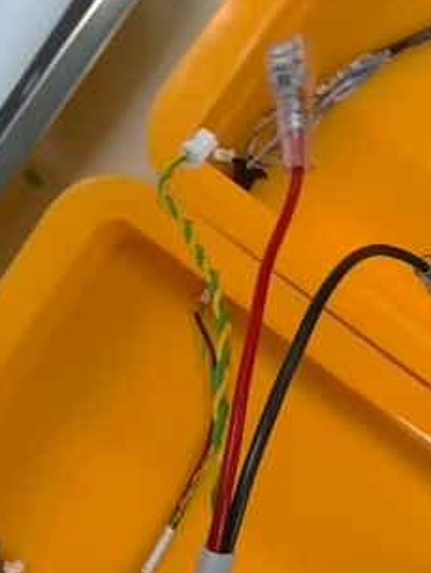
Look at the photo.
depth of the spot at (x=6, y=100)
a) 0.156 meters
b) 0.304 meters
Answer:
b
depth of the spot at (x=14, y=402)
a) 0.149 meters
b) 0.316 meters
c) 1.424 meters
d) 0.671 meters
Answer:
b
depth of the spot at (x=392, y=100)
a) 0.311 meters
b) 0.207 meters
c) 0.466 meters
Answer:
a
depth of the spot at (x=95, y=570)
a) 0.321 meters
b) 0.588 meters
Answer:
a
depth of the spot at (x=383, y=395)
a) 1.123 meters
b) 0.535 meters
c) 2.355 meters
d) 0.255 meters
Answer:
d
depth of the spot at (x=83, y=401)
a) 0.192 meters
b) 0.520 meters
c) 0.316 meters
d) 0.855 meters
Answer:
c
